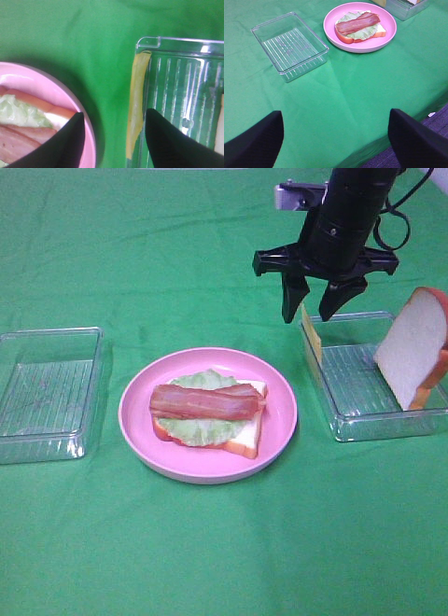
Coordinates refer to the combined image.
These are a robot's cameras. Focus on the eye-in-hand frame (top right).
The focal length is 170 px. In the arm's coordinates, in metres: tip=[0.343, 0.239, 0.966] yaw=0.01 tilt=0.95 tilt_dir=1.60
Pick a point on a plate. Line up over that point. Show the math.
Plate: pixel (364, 49)
Where the gripper would land: (335, 165)
Offset right in the image ≈ 0.075 m
Offset up in the image ≈ 0.270 m
Image right, in the arm's axes = (cos(yaw), sin(yaw)) = (cos(0.01), sin(0.01)) = (1.000, 0.010)
Image up, in the arm's axes = (-sin(yaw), cos(yaw)) = (-0.010, 1.000)
Move = offset right * image right + offset up * image up = 0.075 * (1.000, 0.010) + 0.270 * (-0.010, 1.000) = (0.072, 0.271) m
Goal = tip + move = (0.343, 0.239) + (0.072, 0.271) = (0.415, 0.510) m
Distance to move = sqrt(0.072^2 + 0.271^2) = 0.280 m
Lined up before the move (within 0.02 m)? 0.280 >= 0.02, so no
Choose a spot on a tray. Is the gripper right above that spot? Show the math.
Tray: pixel (290, 49)
Where the gripper would land: (335, 165)
Offset right in the image ≈ -0.128 m
Offset up in the image ≈ 0.296 m
Image right, in the arm's axes = (cos(yaw), sin(yaw)) = (cos(0.01), sin(0.01)) = (1.000, 0.010)
Image up, in the arm's axes = (-sin(yaw), cos(yaw)) = (-0.010, 1.000)
Move = offset right * image right + offset up * image up = -0.128 * (1.000, 0.010) + 0.296 * (-0.010, 1.000) = (-0.131, 0.295) m
Goal = tip + move = (0.343, 0.239) + (-0.131, 0.295) = (0.212, 0.534) m
Distance to move = sqrt((-0.131)^2 + 0.295^2) = 0.323 m
Lined up (within 0.02 m)? 0.323 >= 0.02, so no
